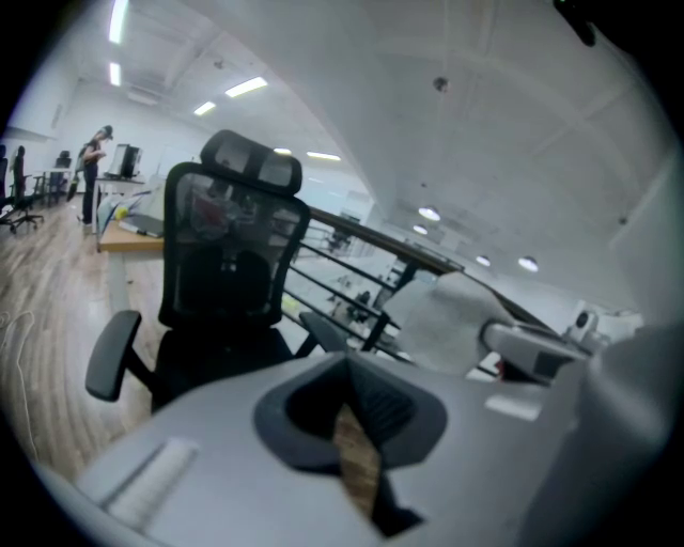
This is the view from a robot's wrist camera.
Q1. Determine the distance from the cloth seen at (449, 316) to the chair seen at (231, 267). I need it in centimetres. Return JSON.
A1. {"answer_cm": 60.8}

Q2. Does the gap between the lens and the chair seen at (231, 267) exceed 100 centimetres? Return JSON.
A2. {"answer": false}

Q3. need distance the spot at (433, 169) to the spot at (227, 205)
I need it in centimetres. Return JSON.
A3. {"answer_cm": 419.4}

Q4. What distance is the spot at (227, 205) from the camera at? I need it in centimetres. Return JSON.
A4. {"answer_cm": 44.0}

